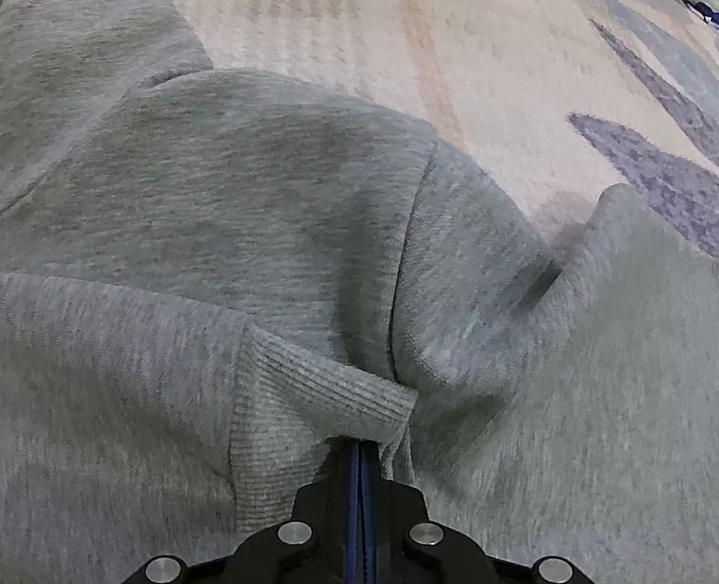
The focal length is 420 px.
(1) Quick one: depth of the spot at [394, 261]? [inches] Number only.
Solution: 4.2
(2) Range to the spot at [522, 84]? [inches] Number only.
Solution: 6.1
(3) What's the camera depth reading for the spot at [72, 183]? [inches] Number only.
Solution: 4.2
